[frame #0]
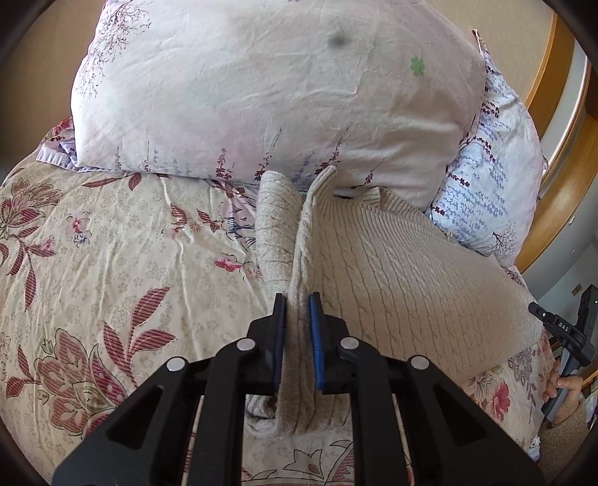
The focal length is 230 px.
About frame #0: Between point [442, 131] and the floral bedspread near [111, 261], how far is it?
Around 0.375 m.
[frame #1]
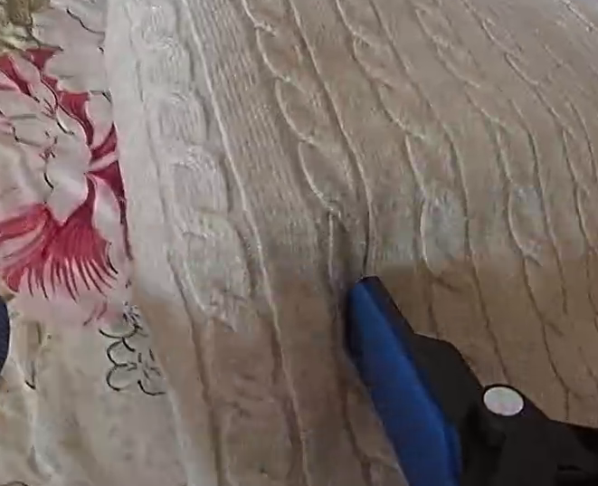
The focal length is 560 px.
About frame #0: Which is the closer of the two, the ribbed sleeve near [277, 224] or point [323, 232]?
Going with the ribbed sleeve near [277, 224].
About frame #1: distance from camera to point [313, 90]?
Estimated at 0.132 m.
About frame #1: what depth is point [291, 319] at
0.106 m, roughly.
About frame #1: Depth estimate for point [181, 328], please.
Its depth is about 0.102 m.
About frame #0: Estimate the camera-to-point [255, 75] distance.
Estimated at 0.141 m.
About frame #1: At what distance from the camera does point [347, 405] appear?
Around 0.105 m.
